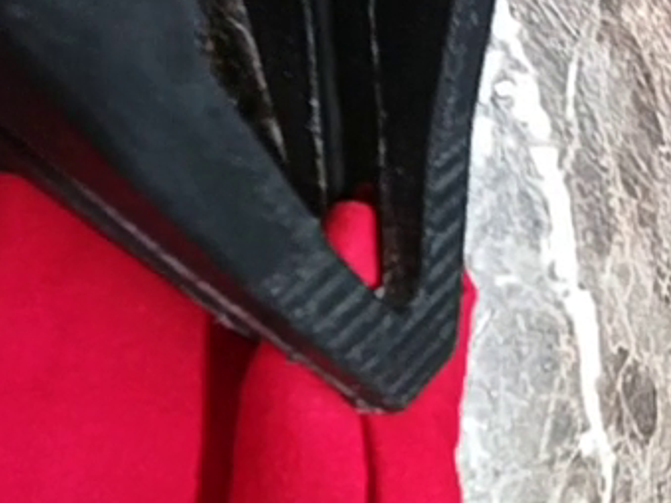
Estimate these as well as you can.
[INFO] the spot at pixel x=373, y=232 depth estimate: 8 centimeters.
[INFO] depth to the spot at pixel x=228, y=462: 10 centimeters.
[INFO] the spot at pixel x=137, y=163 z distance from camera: 5 centimeters.
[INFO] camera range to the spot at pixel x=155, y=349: 10 centimeters.
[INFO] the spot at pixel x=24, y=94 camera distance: 4 centimeters.
